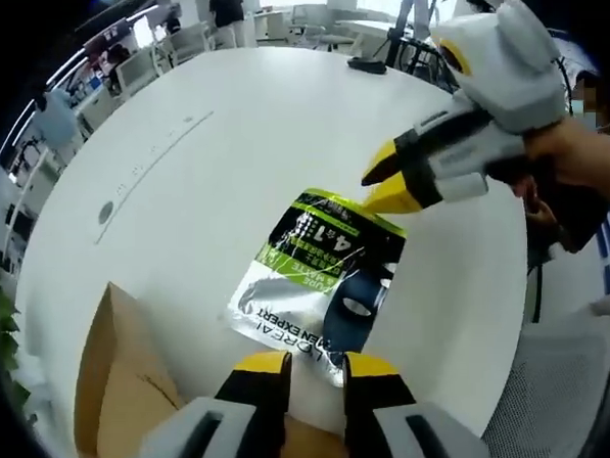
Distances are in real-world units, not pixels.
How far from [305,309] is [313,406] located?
0.09 meters

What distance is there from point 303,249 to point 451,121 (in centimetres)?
16.4

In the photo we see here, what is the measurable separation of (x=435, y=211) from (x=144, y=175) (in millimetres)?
407

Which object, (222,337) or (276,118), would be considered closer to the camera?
(222,337)

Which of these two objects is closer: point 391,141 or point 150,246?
point 391,141

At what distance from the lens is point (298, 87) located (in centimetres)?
35.1

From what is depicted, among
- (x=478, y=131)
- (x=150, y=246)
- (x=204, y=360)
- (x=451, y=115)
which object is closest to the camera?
(x=478, y=131)

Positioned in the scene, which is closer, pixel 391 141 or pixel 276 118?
pixel 391 141

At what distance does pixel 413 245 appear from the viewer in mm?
197

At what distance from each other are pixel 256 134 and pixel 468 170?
10.31 inches

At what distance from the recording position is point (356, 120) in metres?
0.29

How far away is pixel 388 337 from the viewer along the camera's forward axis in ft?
0.52

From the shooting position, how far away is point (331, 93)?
1.108 feet

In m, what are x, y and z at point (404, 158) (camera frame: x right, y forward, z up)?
(0.070, 0.137, 0.052)

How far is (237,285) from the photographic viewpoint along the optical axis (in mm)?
182

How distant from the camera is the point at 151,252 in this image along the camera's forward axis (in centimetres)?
20.0

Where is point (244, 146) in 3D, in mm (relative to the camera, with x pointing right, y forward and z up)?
(-81, 267, 111)

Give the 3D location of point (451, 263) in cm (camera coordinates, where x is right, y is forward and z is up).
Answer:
(15.4, 18.8, -3.2)

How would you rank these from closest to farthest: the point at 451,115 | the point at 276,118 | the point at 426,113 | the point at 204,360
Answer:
the point at 451,115
the point at 204,360
the point at 276,118
the point at 426,113

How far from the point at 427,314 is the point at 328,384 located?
0.362 feet

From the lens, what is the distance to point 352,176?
23.8cm

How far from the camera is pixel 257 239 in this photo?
7.98 inches

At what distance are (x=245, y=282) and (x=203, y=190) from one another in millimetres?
126
